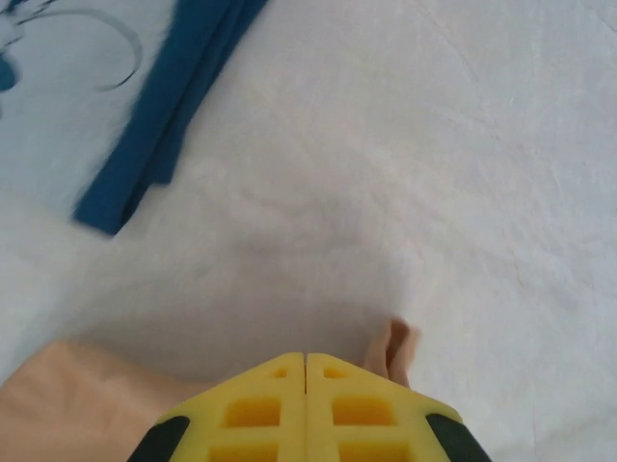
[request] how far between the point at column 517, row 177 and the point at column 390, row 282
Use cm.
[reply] 10.1cm
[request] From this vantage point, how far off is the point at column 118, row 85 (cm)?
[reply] 16.9cm
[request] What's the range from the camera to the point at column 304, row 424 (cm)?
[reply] 6.1cm
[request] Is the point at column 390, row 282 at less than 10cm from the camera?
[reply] no
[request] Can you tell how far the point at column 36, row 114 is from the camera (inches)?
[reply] 6.5in
